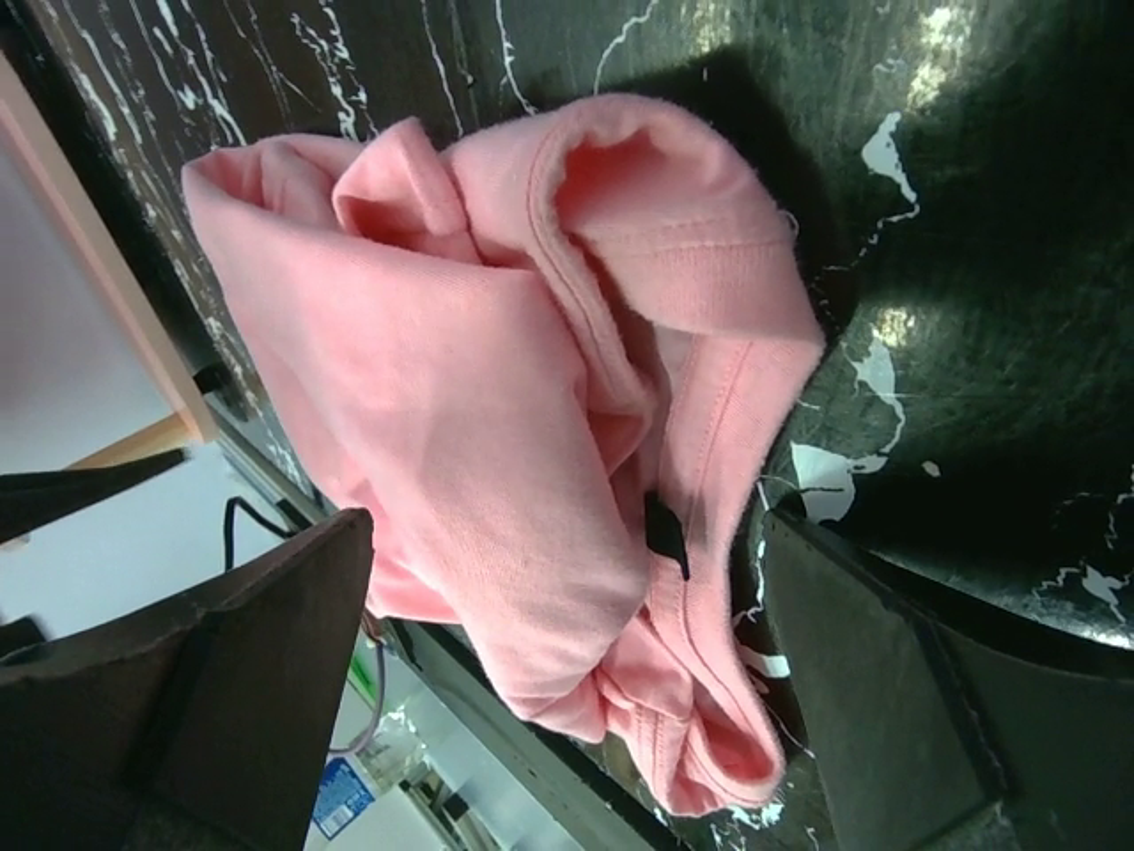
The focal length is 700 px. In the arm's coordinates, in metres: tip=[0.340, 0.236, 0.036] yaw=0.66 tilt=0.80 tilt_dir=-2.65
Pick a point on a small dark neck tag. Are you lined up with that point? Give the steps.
Small dark neck tag: pixel (663, 527)
Spot straight below the gripper: (565, 523)
Offset right in the image ~ 0.010 m
Offset up in the image ~ -0.009 m
Image right, in the arm's axes = (cos(yaw), sin(yaw)) = (cos(0.66), sin(0.66)) = (0.790, 0.613)
Image up, in the arm's axes = (-sin(yaw), cos(yaw)) = (-0.613, 0.790)
Move = offset right * image right + offset up * image up = 0.010 * (0.790, 0.613) + (-0.009) * (-0.613, 0.790) = (0.013, -0.001) m
Target = tip + move = (0.340, 0.236) + (0.013, -0.001) = (0.353, 0.235) m
Distance to move = sqrt(0.013**2 + (-0.001)**2) = 0.013 m
Lined up (within 0.02 m)? 0.013 < 0.02, so yes
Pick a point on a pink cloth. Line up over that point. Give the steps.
Pink cloth: pixel (528, 327)
Spot straight below the gripper: (565, 523)
Offset right in the image ~ -0.011 m
Offset up in the image ~ 0.045 m
Image right, in the arm's axes = (cos(yaw), sin(yaw)) = (cos(0.66), sin(0.66)) = (0.790, 0.613)
Image up, in the arm's axes = (-sin(yaw), cos(yaw)) = (-0.613, 0.790)
Move = offset right * image right + offset up * image up = -0.011 * (0.790, 0.613) + 0.045 * (-0.613, 0.790) = (-0.036, 0.029) m
Target = tip + move = (0.340, 0.236) + (-0.036, 0.029) = (0.304, 0.265) m
Distance to move = sqrt((-0.036)**2 + 0.029**2) = 0.046 m
Lined up to begin with (within 0.02 m)? 0.046 >= 0.02, so no
